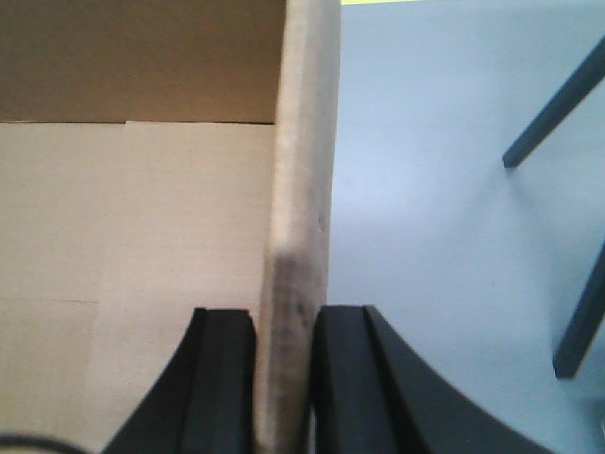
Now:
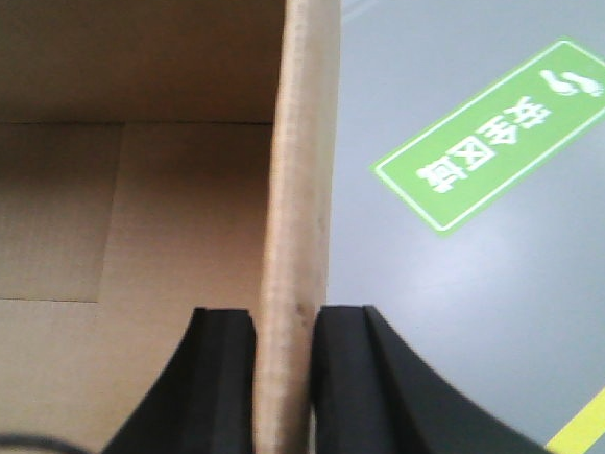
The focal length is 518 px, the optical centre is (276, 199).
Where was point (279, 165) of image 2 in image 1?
[278, 164]
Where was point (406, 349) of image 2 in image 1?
on the gripper
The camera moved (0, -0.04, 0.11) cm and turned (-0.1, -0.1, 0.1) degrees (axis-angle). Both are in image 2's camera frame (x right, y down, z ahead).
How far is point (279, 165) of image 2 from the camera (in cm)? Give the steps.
Match in image 1: (278, 164)
Lens distortion: small
Without the rotation = (278, 164) rotated by (0.1, 0.1, -0.1) degrees = (279, 163)
Parallax in y = 163 - 165 = -2 px, too small to triangulate
Depth by eye: about 11.0 cm
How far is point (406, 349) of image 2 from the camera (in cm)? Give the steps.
Match in image 1: it moves with the camera, so can't triangulate
Depth by eye: about 9.4 cm
